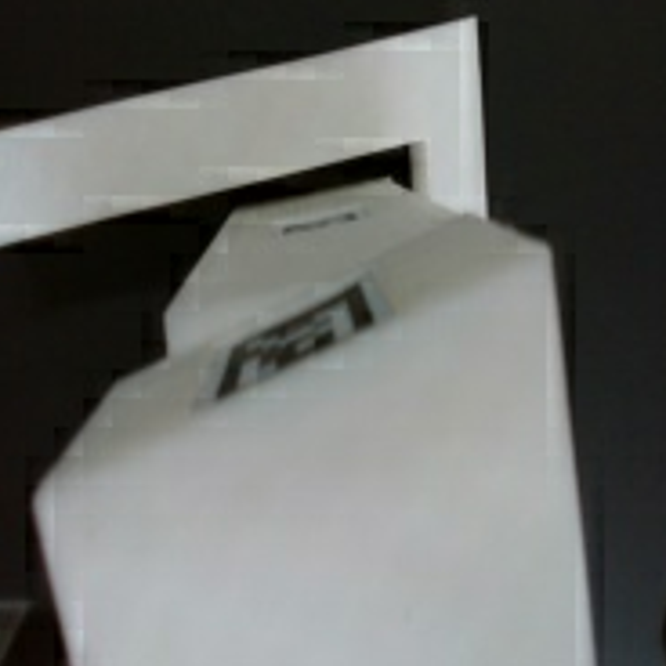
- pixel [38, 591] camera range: 23.3 cm
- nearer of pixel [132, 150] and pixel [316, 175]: pixel [132, 150]
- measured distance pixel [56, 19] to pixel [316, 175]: 9.8 cm
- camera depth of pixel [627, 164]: 22.9 cm
